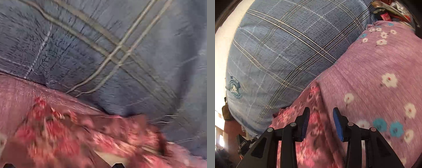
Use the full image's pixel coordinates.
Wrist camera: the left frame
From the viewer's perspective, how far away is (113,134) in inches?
8.04

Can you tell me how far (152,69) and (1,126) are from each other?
0.16 m

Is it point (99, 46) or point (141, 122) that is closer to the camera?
point (99, 46)

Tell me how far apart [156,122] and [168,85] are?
0.272 feet

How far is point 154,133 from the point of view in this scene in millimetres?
267

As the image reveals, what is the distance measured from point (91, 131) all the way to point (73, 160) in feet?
0.12

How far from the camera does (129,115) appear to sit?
0.24 metres

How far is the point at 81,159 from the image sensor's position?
0.16m

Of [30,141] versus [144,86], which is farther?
[144,86]

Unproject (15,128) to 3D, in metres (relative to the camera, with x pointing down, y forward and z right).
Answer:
(0.037, 0.137, -0.076)

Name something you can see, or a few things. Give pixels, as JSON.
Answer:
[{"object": "blue plaid pillow", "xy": [72, 18]}]

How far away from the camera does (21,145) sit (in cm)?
13.2

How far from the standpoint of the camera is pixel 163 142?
27.3cm

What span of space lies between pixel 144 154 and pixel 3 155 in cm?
17.8

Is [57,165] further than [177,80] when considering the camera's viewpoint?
No

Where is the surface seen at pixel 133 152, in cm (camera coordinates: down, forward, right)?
(8.6, 21.3, 4.1)

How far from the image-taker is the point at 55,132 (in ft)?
0.52

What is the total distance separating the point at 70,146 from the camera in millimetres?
162
